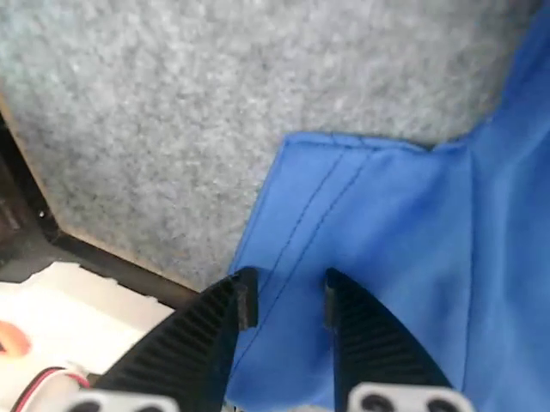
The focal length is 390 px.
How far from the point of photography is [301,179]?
0.368 feet

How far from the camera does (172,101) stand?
0.103 metres

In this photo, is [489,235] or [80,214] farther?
[80,214]

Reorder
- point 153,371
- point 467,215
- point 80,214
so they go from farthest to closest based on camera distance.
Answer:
point 80,214
point 467,215
point 153,371

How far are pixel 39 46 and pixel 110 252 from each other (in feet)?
0.255

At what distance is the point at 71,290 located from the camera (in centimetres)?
14.1

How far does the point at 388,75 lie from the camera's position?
88 mm

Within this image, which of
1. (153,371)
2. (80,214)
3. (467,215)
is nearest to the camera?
(153,371)

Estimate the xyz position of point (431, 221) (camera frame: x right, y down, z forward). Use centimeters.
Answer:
(4.3, 0.4, 11.1)

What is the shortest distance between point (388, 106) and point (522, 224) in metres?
0.049

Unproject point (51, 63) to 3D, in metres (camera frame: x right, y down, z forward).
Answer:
(-0.061, -0.038, 0.103)

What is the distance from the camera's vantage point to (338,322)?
0.334ft

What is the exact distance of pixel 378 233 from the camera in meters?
0.119

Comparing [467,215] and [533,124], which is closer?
[533,124]

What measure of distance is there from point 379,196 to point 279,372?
87 millimetres

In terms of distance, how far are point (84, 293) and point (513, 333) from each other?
0.148 metres

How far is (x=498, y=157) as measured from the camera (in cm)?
9.5

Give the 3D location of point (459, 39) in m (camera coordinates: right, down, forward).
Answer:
(0.037, -0.035, 0.081)

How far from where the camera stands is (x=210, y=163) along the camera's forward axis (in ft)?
0.374

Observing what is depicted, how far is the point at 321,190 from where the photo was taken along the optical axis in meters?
0.113

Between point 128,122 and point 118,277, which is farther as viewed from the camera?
point 118,277

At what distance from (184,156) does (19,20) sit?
5.2cm

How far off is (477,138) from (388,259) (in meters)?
0.045
